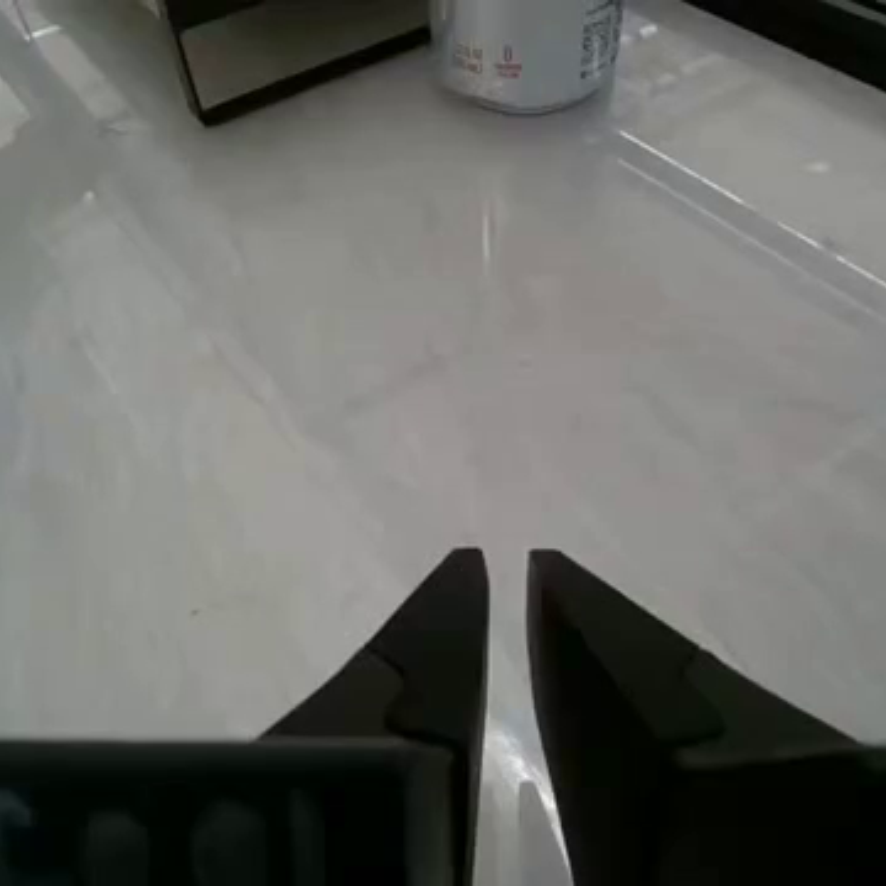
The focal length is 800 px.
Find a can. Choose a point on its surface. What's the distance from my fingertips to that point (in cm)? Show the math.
Where the fingertips would meet: pixel (512, 584), depth ≈ 10.9 cm
Can: pixel (525, 50), depth ≈ 26.2 cm
Forward = object depth - fingertip depth = 26.2 - 10.9 = 15.3 cm
Right of the fingertips ≈ 1.9 cm
Down from the fingertips ≈ -15.0 cm
Total distance = sqrt(forward^2 + right^2 + down^2) = sqrt(15.3^2 + 1.9^2 + (-15.0)^2) = 21.5 cm
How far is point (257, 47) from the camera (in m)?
0.285
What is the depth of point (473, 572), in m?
0.097
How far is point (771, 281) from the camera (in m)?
0.204
